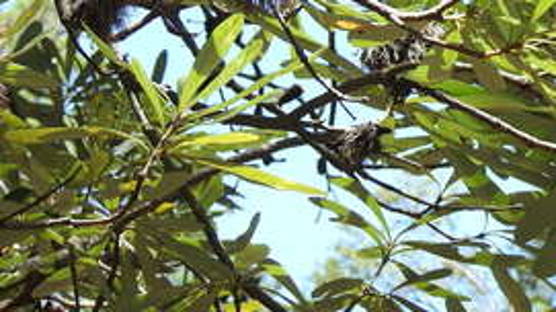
1. Depth to the green leaf near 261,177, please. Give it in feet. Tell me briefly.
4.6 ft from the camera.
2. Need depth of the spot at pixel 550,175 from the camera. Give it in feet. Answer in a sentence.
The depth is 4.8 ft.
3. Could you estimate how far the spot at pixel 358,144 is from the camera in feet? Tell me briefly.
Around 5.1 ft.
